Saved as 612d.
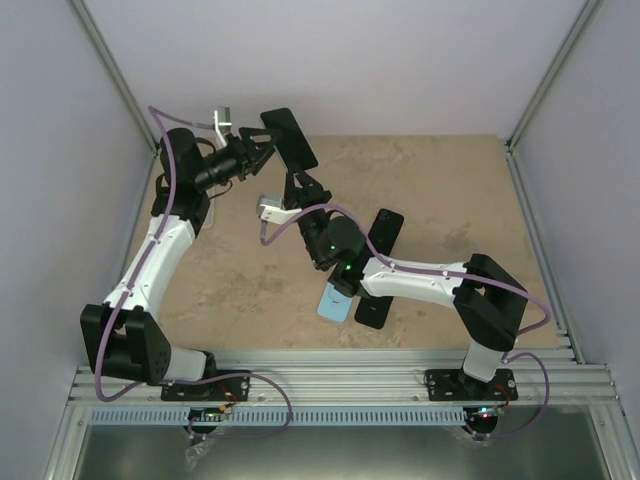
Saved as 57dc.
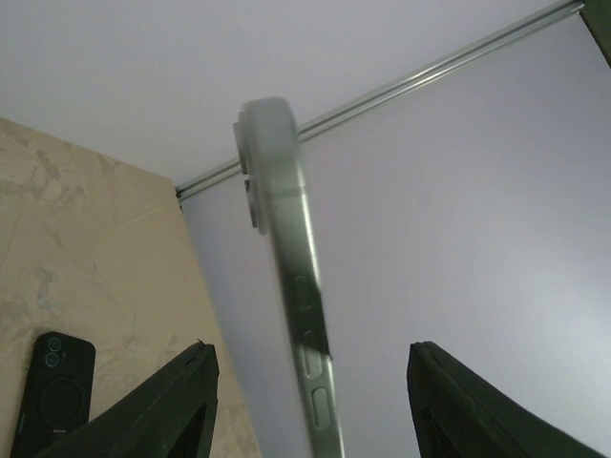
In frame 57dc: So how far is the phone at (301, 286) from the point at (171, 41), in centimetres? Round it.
51

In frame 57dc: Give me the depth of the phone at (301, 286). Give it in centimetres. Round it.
7

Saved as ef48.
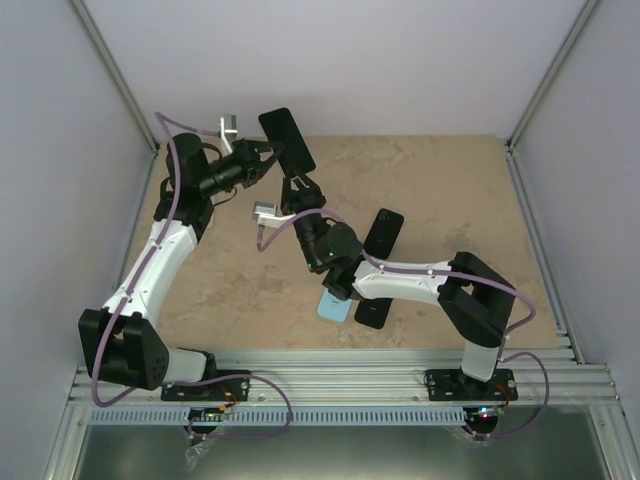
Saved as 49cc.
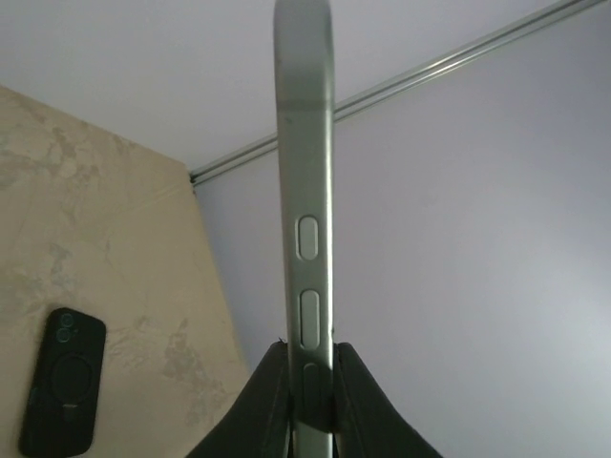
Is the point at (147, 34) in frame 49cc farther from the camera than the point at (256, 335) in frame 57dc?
No

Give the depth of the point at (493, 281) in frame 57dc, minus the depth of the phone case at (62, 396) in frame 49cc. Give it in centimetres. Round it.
36

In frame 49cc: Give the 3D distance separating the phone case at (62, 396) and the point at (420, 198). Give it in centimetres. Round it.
68

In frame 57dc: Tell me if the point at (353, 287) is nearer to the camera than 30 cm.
No

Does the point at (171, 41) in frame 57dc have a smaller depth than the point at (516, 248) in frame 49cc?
Yes

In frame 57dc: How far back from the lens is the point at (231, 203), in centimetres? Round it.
90

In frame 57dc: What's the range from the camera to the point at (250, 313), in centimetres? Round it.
87

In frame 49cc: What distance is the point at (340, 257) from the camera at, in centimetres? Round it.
82

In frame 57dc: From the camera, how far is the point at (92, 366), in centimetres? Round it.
46

